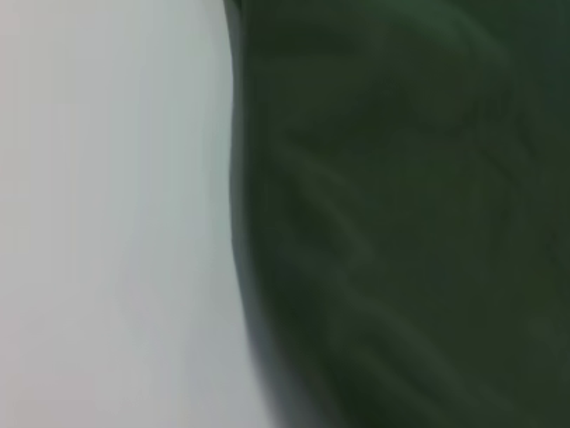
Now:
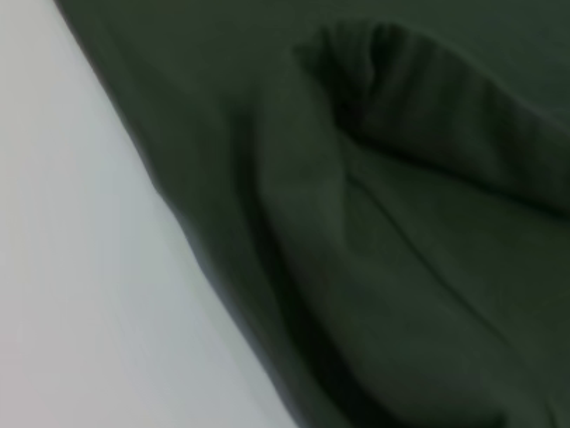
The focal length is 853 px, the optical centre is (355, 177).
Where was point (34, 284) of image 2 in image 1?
out of view
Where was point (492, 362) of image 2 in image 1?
[448, 420]
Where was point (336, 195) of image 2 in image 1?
[345, 171]
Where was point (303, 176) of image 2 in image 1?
[317, 137]
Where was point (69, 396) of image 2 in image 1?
out of view
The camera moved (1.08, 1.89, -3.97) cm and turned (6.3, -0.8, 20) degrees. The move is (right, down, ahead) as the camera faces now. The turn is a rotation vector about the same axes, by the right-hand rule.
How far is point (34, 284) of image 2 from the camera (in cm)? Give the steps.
Match in image 1: out of view, so can't triangulate
Depth by eye ≈ 22.5 cm
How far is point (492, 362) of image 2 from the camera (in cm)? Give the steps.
Match in image 1: (448, 420)
Lens distortion: small
Corrected for the turn = (448, 420) rotated by (-6.3, 0.8, -20) degrees = (561, 473)
Shift in y = 473 − 362 = 111 px
Pixels from centre = 473 − 177 = 296 px
Depth = (focal length × move down − pixels from centre × move ahead) ÷ shift = (853 × 1.89 − 296 × (-3.97)) ÷ 111 = (1612.17 − (-1175.12)) ÷ 111 = 2787.29 ÷ 111 = 25.1 cm
